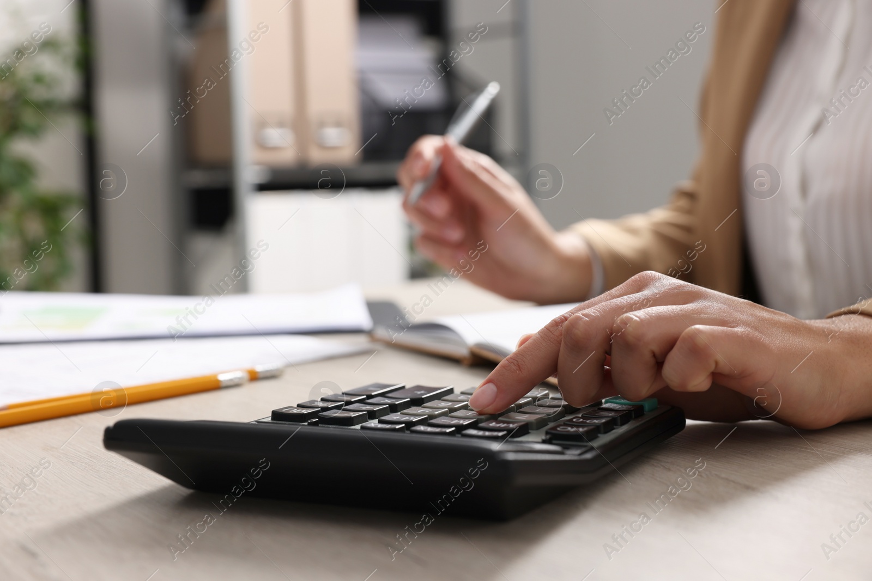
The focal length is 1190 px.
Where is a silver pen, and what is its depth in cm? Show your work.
Pixel: (457, 134)
Opposite edges: (409, 203), (495, 81)
Size in pixels = sqrt((495 - 409)^2 + (203 - 81)^2) = 149 px
True size: about 10.9 cm
Distance from the camera = focal length * true size / size in pixels = 1190 * 10.9 / 149 = 87.1 cm
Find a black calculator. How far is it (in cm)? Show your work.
Pixel: (404, 448)
Opposite edges: (107, 448), (683, 427)
Size in pixels = sqrt((683 - 107)^2 + (448 - 427)^2) = 576 px
True size: about 21.7 cm
Distance from the camera = focal length * true size / size in pixels = 1190 * 21.7 / 576 = 44.8 cm
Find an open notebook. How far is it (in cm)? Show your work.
Pixel: (472, 332)
Opposite edges: (374, 337), (576, 304)
Size in pixels = sqrt((576 - 374)^2 + (337 - 304)^2) = 205 px
True size: about 11.8 cm
Distance from the camera = focal length * true size / size in pixels = 1190 * 11.8 / 205 = 68.5 cm
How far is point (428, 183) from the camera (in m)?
0.830
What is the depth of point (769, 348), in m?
0.503
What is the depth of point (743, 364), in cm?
49.8
